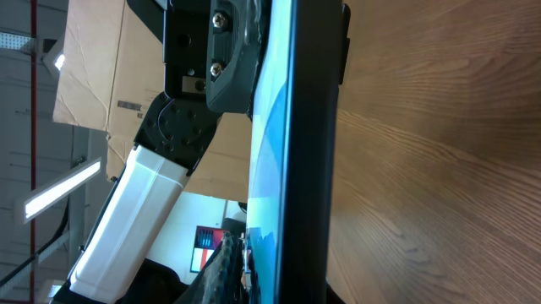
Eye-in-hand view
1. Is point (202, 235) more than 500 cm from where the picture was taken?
no
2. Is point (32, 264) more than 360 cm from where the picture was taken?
no
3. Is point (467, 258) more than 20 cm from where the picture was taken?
yes
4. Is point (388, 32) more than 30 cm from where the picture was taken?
yes
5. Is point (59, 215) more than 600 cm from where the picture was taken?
no
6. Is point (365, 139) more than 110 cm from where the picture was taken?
no
